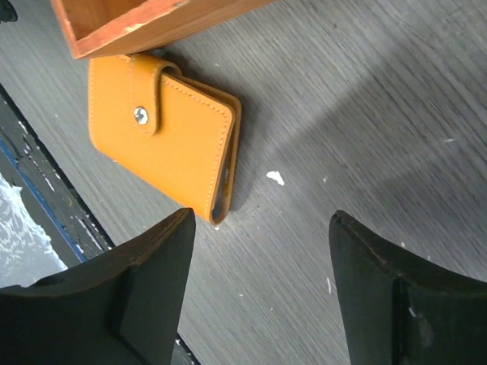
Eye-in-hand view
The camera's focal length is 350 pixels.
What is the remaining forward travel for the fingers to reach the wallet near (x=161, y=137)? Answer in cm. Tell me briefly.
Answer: Approx. 5.3 centimeters.
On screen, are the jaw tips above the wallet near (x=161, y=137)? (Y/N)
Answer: N.
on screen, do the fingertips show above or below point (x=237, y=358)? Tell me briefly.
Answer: In the image, the fingertips are above point (x=237, y=358).
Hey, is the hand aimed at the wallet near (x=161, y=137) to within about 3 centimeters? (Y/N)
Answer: N
